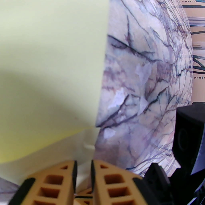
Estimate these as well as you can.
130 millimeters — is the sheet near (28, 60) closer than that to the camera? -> yes
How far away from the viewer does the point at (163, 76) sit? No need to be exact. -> 180 millimeters
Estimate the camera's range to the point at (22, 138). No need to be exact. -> 62 millimeters
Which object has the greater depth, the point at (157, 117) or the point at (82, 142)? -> the point at (157, 117)
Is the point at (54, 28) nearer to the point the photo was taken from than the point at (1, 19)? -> no
